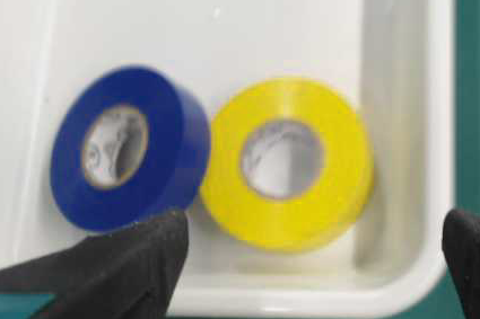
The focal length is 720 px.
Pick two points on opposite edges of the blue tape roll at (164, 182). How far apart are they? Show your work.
Actual size ≈ 7.4 cm
Edge pixels: (51, 168), (207, 122)
Size in the image = √((207 - 51)² + (168 - 122)²) = 163 px
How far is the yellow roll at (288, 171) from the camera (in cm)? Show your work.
Actual size ≈ 7.4 cm
Edge pixels: (276, 251), (303, 79)
Size in the image = √((303 - 276)² + (251 - 79)²) = 174 px
Distance = focal length × actual size / size in the image = 720 × 7.4 / 174 = 30.6 cm
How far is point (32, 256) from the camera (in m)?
0.332
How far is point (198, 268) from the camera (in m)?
0.314
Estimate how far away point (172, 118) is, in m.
0.294
